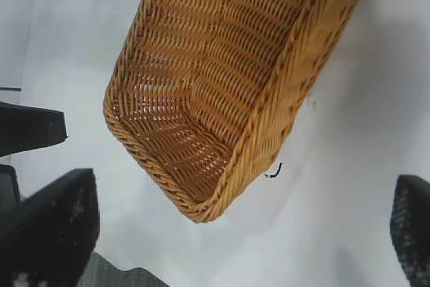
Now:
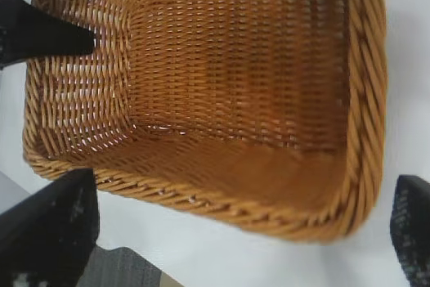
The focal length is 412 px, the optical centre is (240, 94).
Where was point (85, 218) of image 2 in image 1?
on the gripper
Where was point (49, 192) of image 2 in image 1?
on the gripper
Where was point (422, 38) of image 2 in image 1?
[427, 50]
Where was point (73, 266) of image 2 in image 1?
on the gripper
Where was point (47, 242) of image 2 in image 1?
on the gripper
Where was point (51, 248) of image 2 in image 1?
on the gripper
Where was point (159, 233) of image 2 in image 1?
[173, 251]
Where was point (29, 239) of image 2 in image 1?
on the gripper
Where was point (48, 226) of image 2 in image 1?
on the gripper
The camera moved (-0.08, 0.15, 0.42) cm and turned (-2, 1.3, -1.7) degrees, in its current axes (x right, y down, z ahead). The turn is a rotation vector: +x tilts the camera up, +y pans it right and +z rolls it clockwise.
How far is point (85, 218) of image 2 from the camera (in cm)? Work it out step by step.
In image 1: it moves with the camera, so can't triangulate
Depth: about 11.1 cm
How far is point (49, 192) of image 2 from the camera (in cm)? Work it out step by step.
In image 1: it moves with the camera, so can't triangulate
Depth: about 10.0 cm
